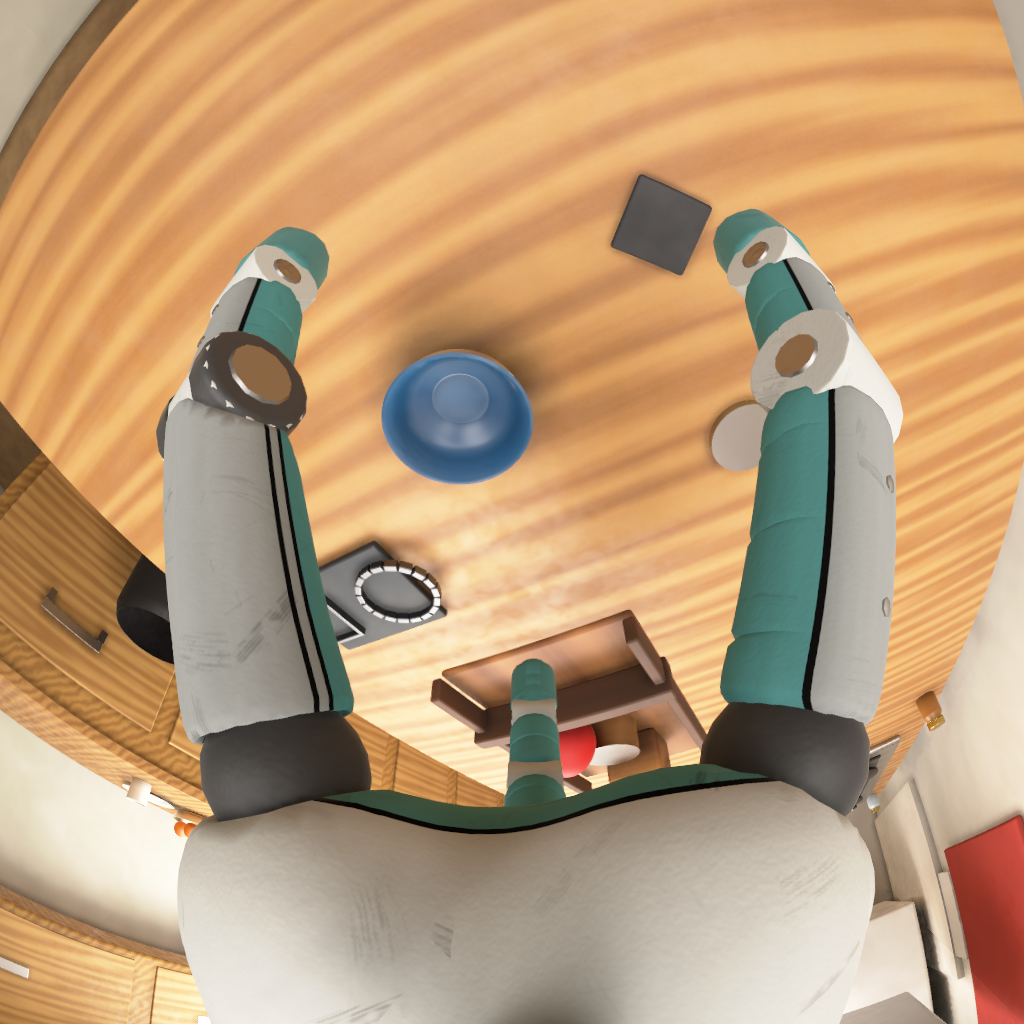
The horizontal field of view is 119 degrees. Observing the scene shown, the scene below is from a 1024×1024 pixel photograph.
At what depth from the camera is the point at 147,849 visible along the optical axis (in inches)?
61.81

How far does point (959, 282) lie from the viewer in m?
0.284

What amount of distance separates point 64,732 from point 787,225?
2240 mm

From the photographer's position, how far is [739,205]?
0.277m

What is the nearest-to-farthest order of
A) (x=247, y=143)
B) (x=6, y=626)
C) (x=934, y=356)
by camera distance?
1. (x=247, y=143)
2. (x=934, y=356)
3. (x=6, y=626)

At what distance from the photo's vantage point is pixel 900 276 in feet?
0.961

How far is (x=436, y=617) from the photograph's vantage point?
545 millimetres

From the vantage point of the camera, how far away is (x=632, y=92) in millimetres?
231

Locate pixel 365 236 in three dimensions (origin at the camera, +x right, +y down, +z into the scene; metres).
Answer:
(-0.103, -0.193, 0.297)

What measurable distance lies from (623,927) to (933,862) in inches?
101.61

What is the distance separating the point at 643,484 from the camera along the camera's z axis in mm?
440

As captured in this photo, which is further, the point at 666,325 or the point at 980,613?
the point at 980,613

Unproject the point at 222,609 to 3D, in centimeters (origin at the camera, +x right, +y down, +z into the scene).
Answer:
(-2.9, 1.0, 4.2)

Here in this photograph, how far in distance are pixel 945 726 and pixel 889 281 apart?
169.5 centimetres

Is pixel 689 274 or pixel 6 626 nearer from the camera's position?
pixel 689 274

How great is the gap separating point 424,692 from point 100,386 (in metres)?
0.580

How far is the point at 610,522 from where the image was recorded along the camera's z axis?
469mm

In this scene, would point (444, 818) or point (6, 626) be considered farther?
point (6, 626)

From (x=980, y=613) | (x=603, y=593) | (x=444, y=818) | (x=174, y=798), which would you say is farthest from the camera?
(x=174, y=798)

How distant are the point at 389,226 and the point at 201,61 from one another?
20.8 centimetres

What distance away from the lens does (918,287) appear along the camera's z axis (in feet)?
0.971

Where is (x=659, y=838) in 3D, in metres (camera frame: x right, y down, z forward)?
(0.010, 0.023, 0.028)

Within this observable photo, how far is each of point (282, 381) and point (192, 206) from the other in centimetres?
35.9
